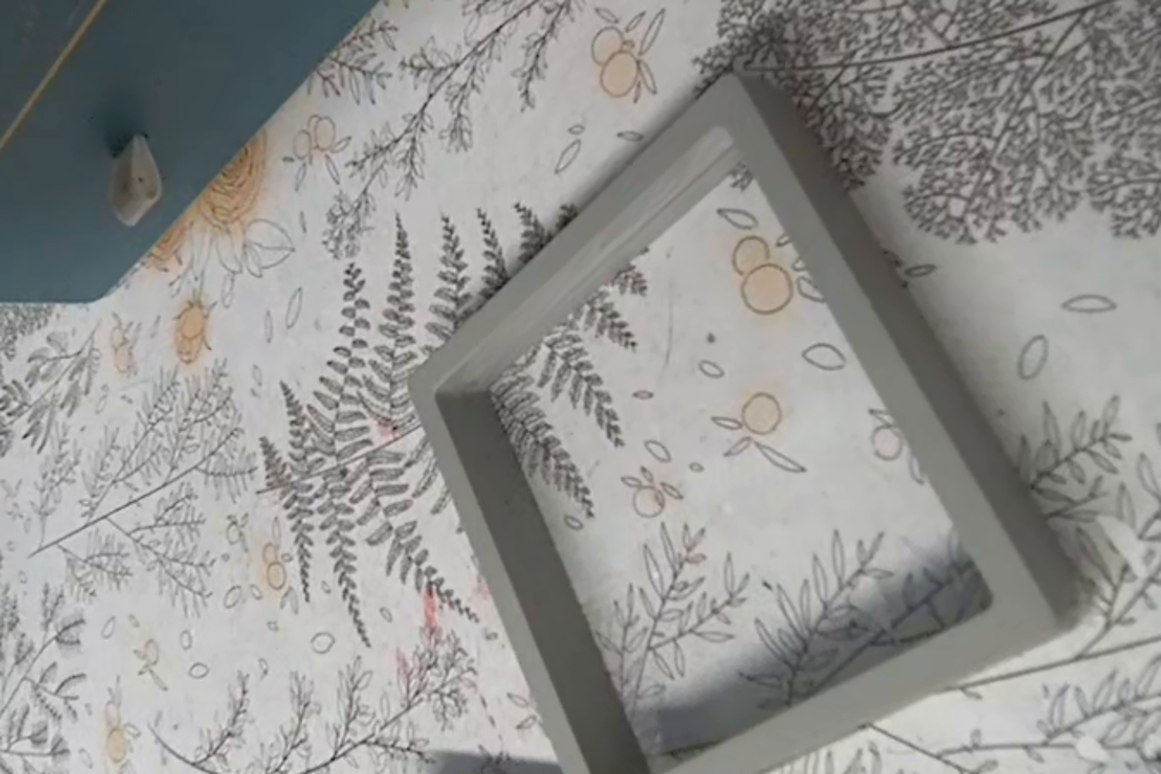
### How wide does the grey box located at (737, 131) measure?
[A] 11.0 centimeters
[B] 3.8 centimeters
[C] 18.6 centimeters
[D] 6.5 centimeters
[A] 11.0 centimeters

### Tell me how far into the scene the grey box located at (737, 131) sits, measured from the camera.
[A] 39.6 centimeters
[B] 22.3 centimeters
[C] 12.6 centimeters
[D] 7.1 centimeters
[B] 22.3 centimeters

